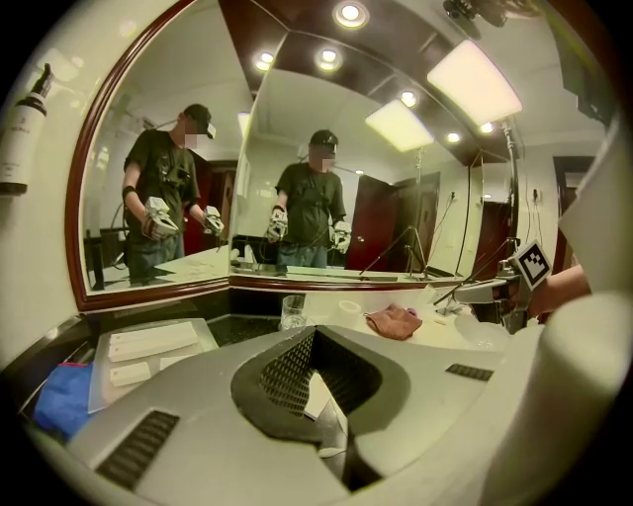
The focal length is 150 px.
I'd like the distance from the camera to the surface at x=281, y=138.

1.612 metres or so.

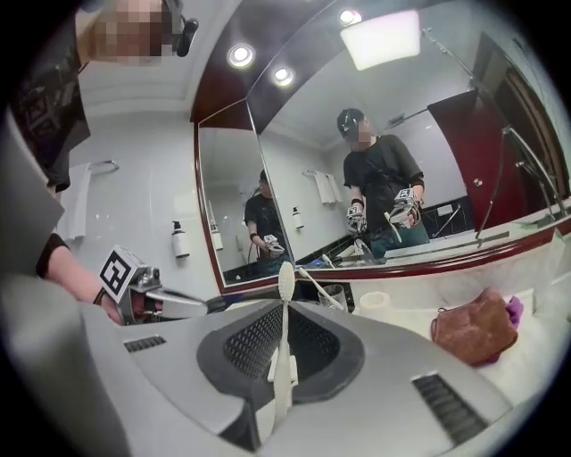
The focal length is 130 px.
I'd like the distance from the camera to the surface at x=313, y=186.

1.361 metres or so.

